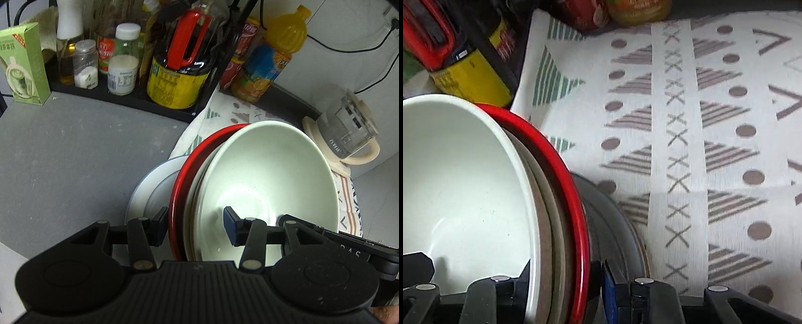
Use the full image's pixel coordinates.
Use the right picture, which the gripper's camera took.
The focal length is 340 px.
Operator: Along the viewing direction, how far away is the patterned cloth at (771,155)?
Robot: 26.3 cm
Operator: Could you estimate how far the point at (647,185) is from the camera?
Robot: 28.3 cm
Operator: If you measured straight from the point at (599,213) to the patterned cloth at (771,155) with a ruler, what would you get?
Robot: 15.4 cm
Operator: Which is farther away in this picture, the point at (752,136) or the point at (503,259)?
Robot: the point at (752,136)
Operator: Checking: how far is the point at (780,205) from my camera right now?
Robot: 23.8 cm
